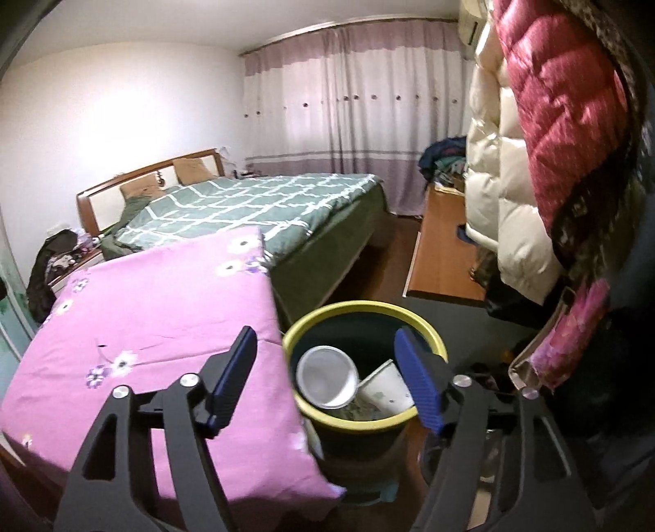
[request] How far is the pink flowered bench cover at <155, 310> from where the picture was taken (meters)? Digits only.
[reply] 0.355
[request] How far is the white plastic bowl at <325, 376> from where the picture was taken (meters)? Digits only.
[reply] 0.339
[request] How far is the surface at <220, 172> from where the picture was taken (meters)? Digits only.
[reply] 2.916
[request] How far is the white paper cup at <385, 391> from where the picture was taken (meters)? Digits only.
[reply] 0.388
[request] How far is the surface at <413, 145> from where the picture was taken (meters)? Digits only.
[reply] 2.482
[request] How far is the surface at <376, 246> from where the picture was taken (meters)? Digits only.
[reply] 2.309
